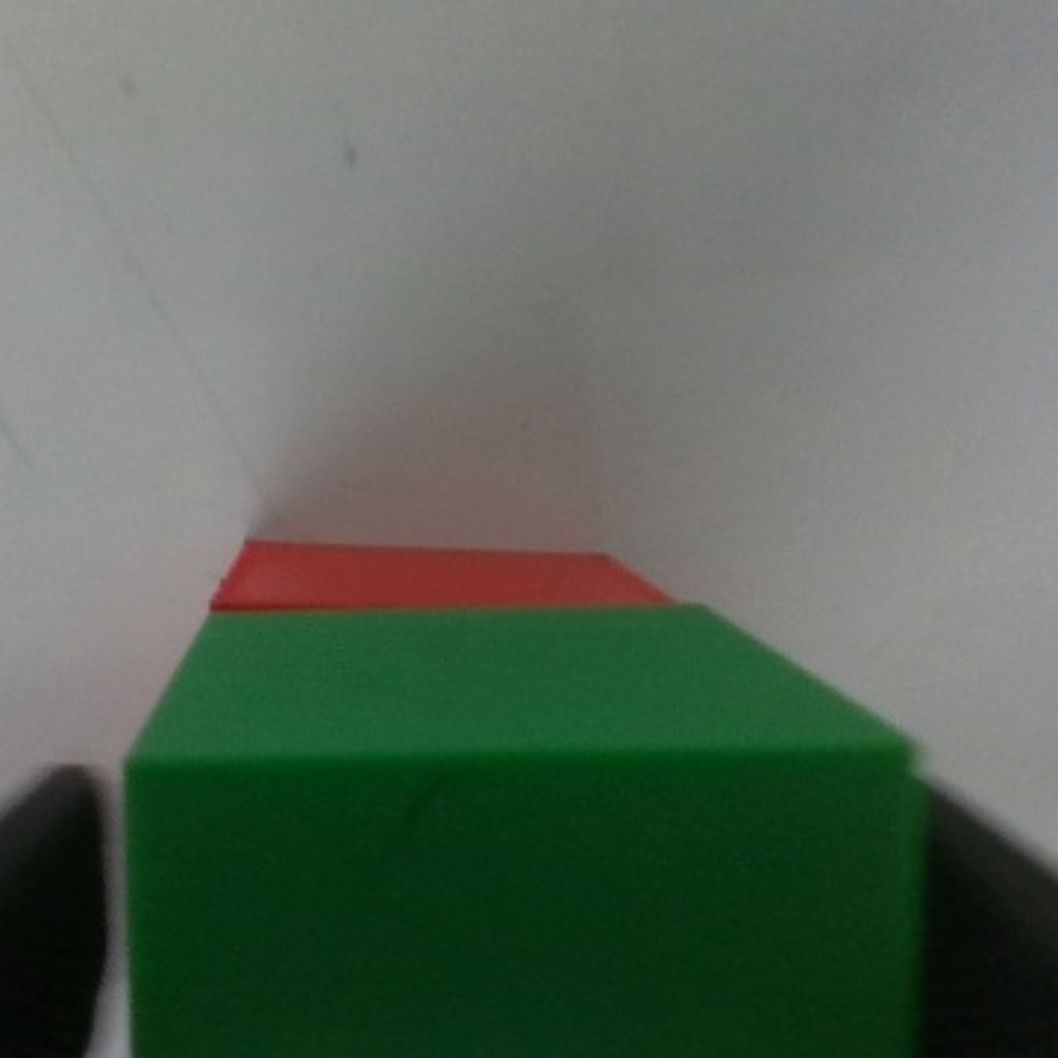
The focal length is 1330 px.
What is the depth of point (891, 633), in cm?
18.4
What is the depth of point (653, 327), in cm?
17.7
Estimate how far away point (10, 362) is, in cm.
17.4
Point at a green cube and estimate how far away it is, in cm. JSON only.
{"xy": [527, 833], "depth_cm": 8.7}
